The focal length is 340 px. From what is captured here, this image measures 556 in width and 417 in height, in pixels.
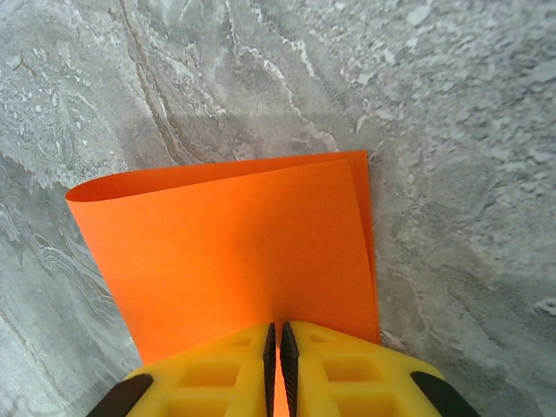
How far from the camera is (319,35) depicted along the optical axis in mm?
70

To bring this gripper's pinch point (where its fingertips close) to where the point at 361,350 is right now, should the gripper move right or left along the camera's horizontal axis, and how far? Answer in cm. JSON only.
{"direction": "right", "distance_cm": 1.6}

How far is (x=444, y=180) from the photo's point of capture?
0.208ft

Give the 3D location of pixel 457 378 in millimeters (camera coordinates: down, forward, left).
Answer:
(36, 71, -37)

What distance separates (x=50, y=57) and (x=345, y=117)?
0.406 ft

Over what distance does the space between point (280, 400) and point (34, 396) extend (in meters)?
0.244

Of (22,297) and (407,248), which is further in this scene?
(22,297)

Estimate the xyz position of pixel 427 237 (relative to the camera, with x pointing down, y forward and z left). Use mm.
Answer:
(6, 67, -30)

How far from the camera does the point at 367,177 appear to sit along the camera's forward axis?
0.070 meters

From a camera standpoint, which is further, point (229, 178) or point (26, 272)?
point (26, 272)

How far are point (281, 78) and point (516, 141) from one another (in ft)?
0.158

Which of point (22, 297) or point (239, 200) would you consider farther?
point (22, 297)

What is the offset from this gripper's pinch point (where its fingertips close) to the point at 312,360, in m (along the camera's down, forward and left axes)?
(-0.005, -0.025, -0.006)

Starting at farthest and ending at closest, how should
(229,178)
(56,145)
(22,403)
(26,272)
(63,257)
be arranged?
(22,403) → (26,272) → (63,257) → (56,145) → (229,178)

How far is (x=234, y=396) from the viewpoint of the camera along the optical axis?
0.057 meters

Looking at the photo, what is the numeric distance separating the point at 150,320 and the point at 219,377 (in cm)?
5.2

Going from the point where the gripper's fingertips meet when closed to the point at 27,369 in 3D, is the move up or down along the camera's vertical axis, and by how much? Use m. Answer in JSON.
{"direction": "down", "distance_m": 0.080}

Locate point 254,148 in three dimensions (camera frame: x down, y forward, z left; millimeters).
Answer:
(-15, 86, 6)

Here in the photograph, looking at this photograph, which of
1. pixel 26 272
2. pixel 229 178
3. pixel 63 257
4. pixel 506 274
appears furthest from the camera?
pixel 26 272

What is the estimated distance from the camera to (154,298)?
0.107 meters

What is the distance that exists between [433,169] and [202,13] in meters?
0.068

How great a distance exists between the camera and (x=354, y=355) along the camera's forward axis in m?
0.071

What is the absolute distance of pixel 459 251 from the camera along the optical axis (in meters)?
0.065

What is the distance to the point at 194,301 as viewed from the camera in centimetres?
10.1

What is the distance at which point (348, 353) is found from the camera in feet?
0.233

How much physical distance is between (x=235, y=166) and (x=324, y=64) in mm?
32

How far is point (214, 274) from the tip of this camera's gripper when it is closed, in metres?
0.026
